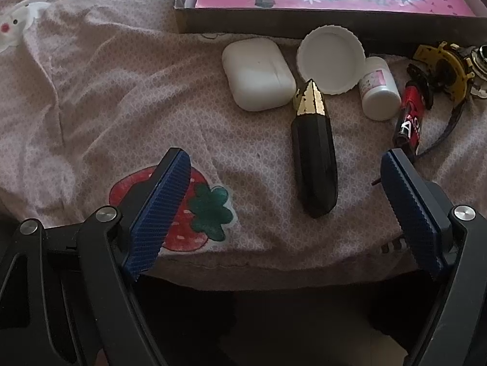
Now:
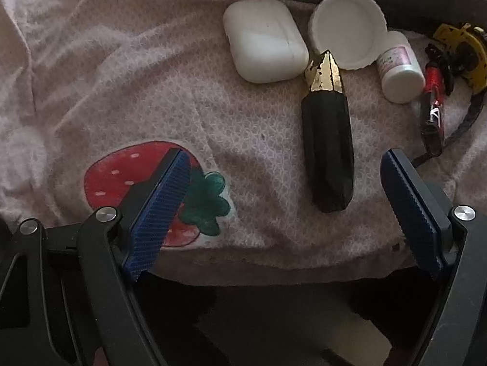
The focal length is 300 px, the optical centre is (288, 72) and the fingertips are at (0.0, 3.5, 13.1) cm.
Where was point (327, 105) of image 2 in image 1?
[311, 126]
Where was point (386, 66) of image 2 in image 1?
[365, 89]
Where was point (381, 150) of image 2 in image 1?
[364, 162]
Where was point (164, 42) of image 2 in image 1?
[173, 81]
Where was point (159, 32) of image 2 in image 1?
[168, 73]
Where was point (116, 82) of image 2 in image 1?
[134, 115]
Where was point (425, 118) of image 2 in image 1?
[397, 132]
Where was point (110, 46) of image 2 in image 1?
[127, 85]
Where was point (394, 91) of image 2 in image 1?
[373, 111]
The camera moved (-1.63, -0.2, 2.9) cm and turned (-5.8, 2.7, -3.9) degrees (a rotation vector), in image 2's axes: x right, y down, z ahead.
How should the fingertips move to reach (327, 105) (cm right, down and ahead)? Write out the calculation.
Same point in image 1: (311, 126)
Lens distortion: small
With the camera's turn undone = (311, 126) rotated by (5.8, -2.7, 3.9) degrees = (294, 96)
Shift in x = 294 - 327 = -33 px
Pixels from centre = 294 - 288 = 6 px
Depth = (focal length × move right - pixels from centre × move ahead) / shift = (300 × (-1.63) - 6 × 2.9) / (-33) = (-489 - 17.4) / (-33) = -506.4 / (-33) = 15.3 cm
Right of the camera = (x - centre x) × depth / focal length = (327 - 288) × 15.3 / 300 = 2.0 cm
Down from the camera = (y - centre y) × depth / focal length = (105 - 72) × 15.3 / 300 = 1.7 cm
Offset = (right, down, depth) - fingertips = (2.0, 1.7, 15.3) - (0.0, 3.5, 13.1) = (2.0, -1.8, 2.2) cm
Between the fingers? no
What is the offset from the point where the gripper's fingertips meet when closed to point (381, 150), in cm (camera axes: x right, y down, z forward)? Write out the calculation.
Same point in image 1: (364, 162)
Lens distortion: small
With the camera's turn undone = (364, 162) rotated by (5.8, -2.7, 3.9) degrees = (342, 133)
Shift in x = 342 - 381 = -39 px
Pixels from centre = 342 - 288 = 54 px
Depth = (focal length × move right - pixels from centre × move ahead) / shift = (300 × (-1.63) - 54 × 2.9) / (-39) = (-489 - 156.6) / (-39) = -645.6 / (-39) = 16.6 cm
Right of the camera ≈ 5.4 cm
Down from the camera ≈ 4.5 cm
Offset = (right, down, depth) - fingertips = (5.4, 4.5, 16.6) - (0.0, 3.5, 13.1) = (5.4, 1.0, 3.5) cm
Between the fingers? no
